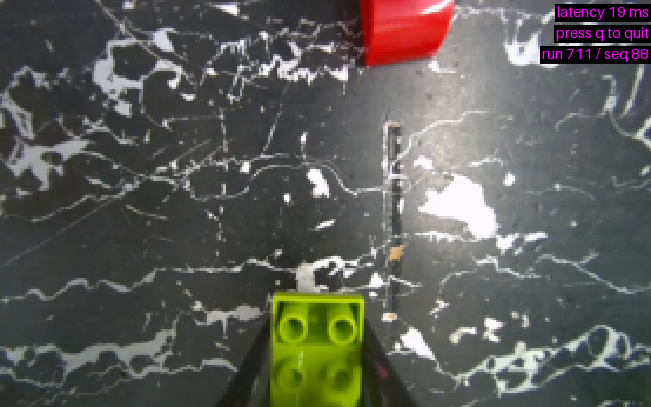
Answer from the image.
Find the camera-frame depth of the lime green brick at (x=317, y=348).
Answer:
Close to 72 millimeters.
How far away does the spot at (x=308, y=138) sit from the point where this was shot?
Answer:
109 millimeters from the camera.
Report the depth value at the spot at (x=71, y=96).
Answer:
Depth: 104 millimeters.
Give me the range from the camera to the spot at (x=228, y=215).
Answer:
It's roughly 113 millimeters from the lens.
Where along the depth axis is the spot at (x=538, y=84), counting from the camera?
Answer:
Its depth is about 109 millimeters.
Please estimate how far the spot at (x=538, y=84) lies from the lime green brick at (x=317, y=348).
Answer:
About 147 millimeters apart.
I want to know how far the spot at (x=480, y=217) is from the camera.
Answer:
About 117 millimeters.
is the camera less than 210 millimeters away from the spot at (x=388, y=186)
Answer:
yes
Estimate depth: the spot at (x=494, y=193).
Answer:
Roughly 116 millimeters from the viewpoint.
